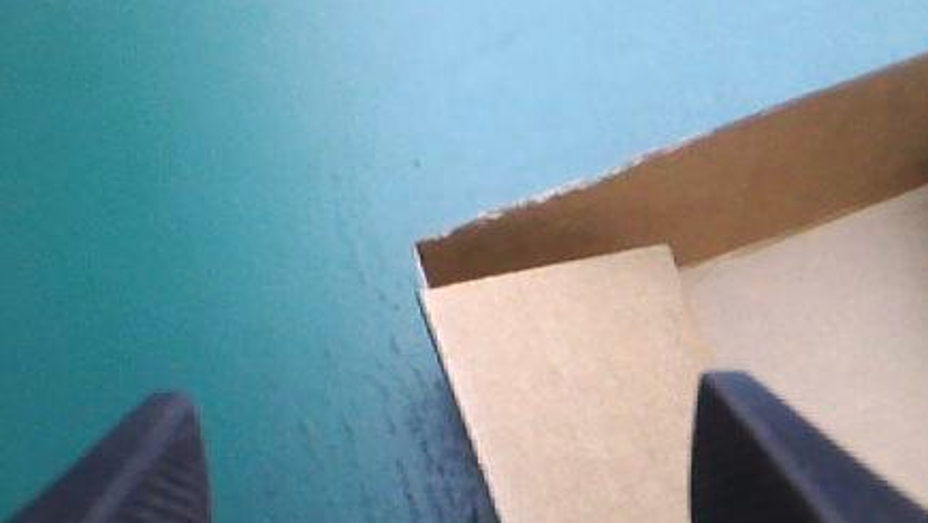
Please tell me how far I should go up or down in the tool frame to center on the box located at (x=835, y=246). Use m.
Down: 0.101 m.
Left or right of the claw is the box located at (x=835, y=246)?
Right.
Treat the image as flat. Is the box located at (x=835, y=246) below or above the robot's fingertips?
Above.
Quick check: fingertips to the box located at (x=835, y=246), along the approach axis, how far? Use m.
~0.281 m.
